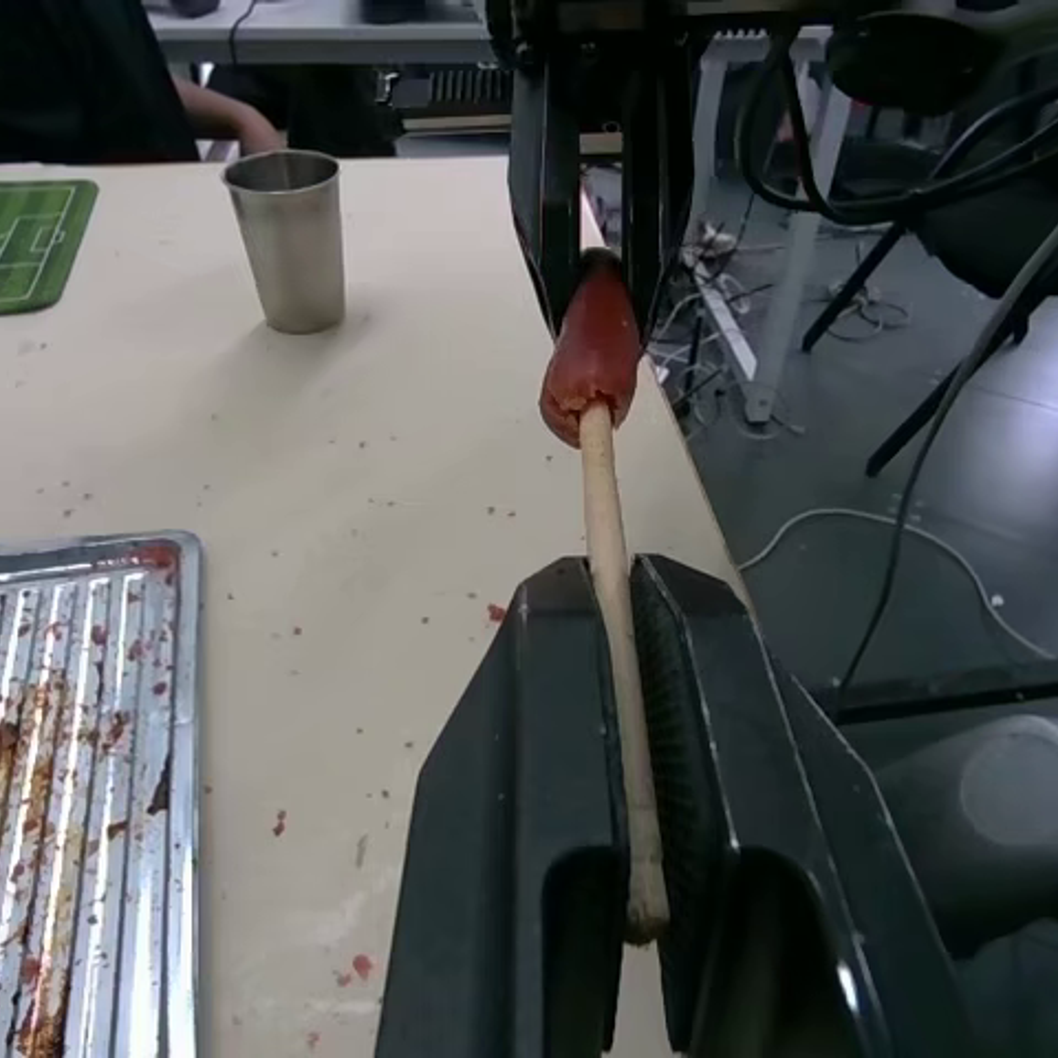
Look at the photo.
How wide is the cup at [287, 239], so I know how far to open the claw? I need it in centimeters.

5.5 cm wide.

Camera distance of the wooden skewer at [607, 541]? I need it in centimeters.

Roughly 10.0 cm.

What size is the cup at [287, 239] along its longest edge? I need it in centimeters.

I make the cup at [287, 239] about 9.9 cm.

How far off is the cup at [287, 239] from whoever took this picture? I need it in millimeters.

That's 464 mm.

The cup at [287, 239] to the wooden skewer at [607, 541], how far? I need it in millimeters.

It's about 422 mm.

